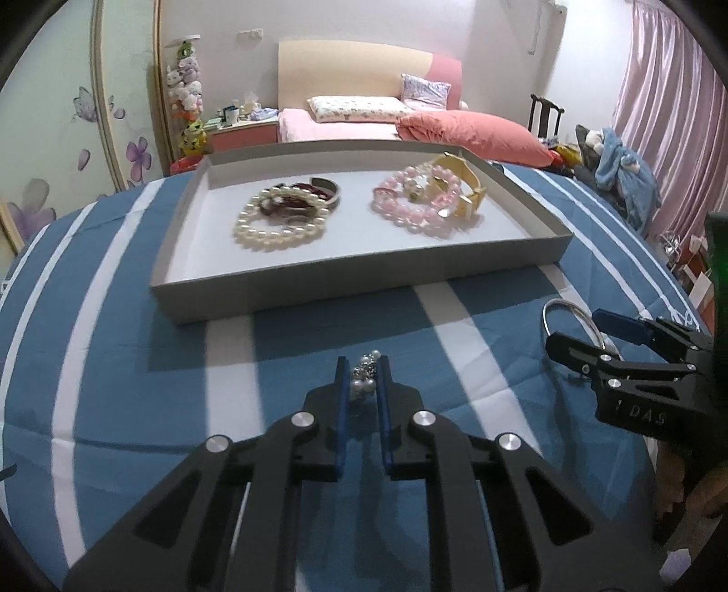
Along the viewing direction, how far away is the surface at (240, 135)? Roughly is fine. 146 cm
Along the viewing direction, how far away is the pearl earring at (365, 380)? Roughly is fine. 12 cm
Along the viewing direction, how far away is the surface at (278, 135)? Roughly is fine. 153 cm
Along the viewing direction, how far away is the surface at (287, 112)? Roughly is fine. 158 cm
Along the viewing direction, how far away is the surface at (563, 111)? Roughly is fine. 169 cm
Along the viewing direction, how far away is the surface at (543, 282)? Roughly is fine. 20 cm
